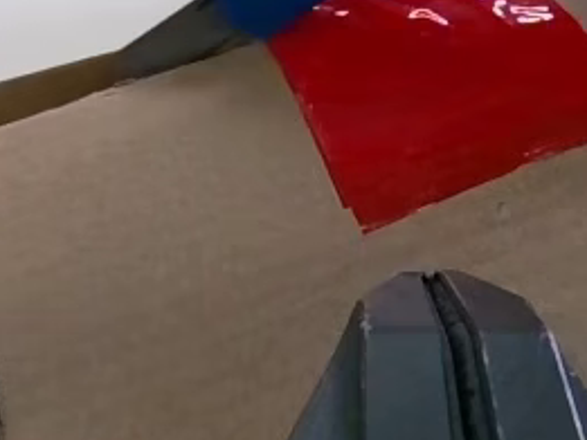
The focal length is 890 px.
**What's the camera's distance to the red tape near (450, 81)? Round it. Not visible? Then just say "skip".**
I'd say 12cm.

